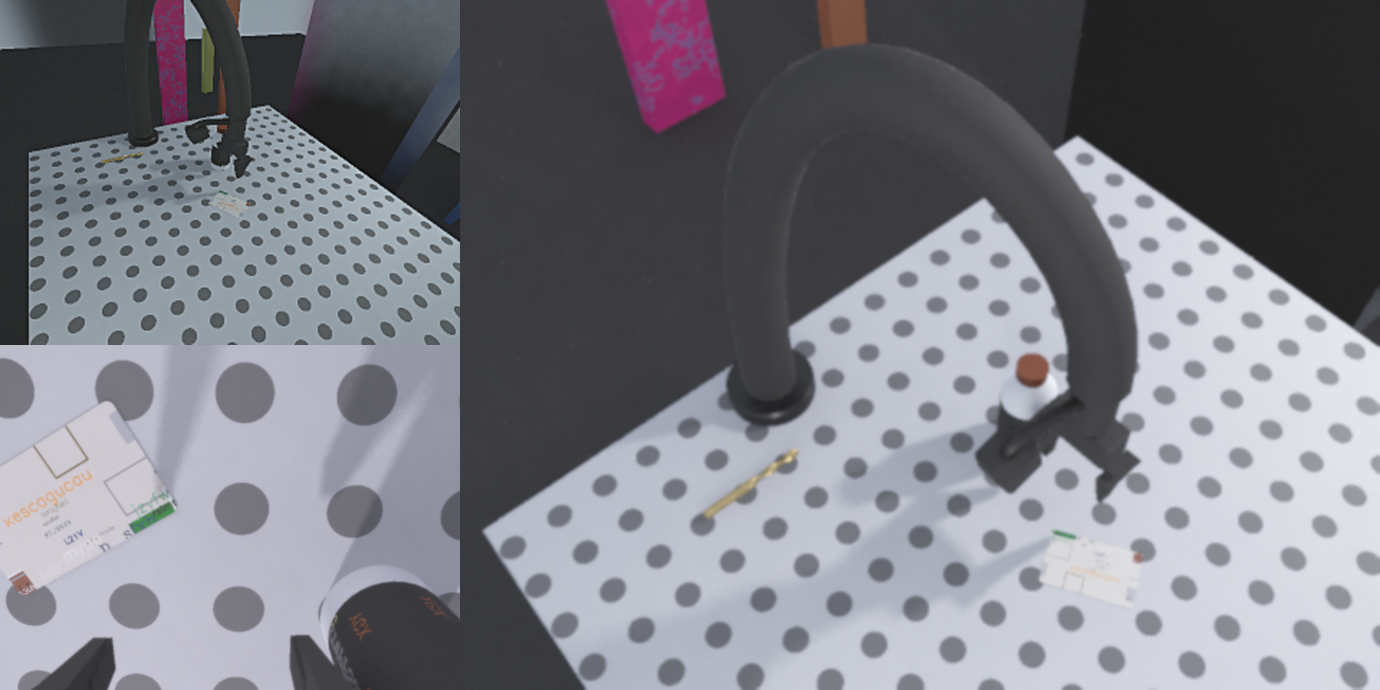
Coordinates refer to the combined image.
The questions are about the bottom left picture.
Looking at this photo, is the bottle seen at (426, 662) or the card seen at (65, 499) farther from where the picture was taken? The card.
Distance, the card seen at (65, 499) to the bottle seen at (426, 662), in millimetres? 145 millimeters.
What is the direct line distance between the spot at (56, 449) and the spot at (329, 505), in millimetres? 118 millimeters.
